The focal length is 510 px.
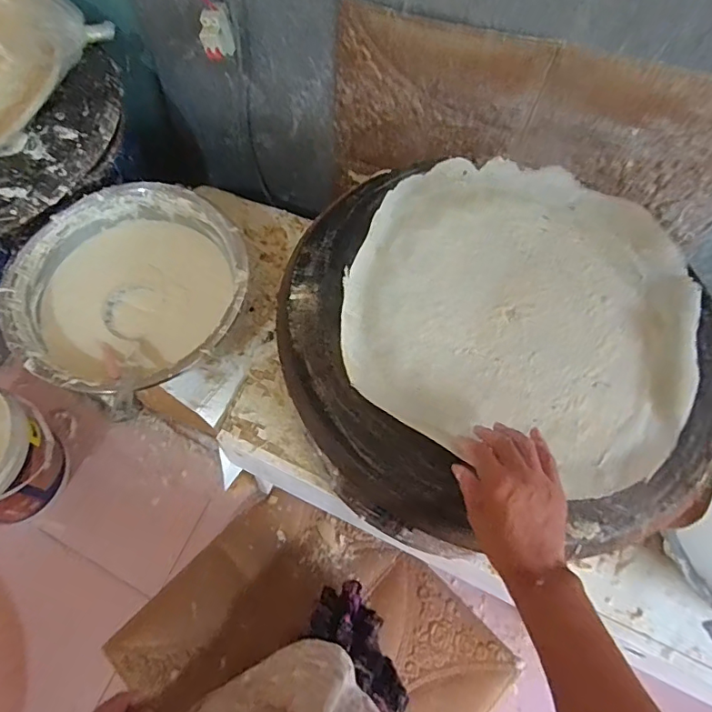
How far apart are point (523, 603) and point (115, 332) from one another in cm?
74.0

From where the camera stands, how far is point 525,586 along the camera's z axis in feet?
1.573

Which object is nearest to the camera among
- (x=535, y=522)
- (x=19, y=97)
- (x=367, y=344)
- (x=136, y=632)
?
(x=535, y=522)

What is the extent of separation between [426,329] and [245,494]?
2.984 ft

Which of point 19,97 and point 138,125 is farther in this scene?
point 138,125

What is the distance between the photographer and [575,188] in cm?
76.0

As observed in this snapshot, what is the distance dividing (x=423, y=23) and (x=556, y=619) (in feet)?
2.542

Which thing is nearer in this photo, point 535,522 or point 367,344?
point 535,522

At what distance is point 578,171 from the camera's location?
0.896 meters

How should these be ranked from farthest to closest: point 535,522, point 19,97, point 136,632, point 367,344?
point 136,632
point 19,97
point 367,344
point 535,522

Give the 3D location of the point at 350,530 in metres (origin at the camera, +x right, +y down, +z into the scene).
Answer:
(-0.023, 0.443, 1.352)

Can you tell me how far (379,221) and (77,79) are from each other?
694 mm

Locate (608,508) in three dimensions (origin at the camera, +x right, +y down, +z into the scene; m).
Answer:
(0.261, 0.158, 0.588)

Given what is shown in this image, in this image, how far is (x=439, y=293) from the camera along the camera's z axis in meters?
0.672

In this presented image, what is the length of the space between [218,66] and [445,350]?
80.7cm

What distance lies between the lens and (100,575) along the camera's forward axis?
4.221 ft

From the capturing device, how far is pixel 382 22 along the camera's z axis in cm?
76.6

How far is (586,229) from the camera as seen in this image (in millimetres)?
745

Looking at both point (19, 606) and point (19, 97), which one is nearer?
point (19, 97)

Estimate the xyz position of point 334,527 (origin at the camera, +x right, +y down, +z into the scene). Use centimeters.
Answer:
(-6.5, 43.7, 135.0)

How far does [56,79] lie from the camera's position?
866 millimetres

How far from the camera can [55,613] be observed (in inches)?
48.83

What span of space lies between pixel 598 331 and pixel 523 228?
0.167m
